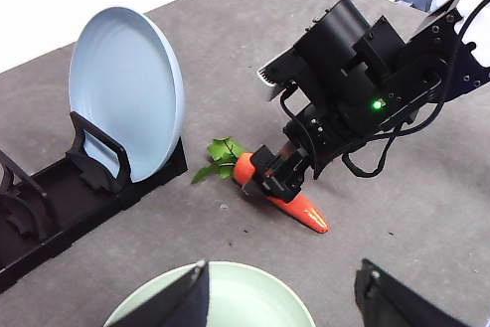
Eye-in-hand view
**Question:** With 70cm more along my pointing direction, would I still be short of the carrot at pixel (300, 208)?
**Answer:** No

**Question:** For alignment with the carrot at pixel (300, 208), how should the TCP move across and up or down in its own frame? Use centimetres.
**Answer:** Right: 1.8cm, then down: 13.5cm

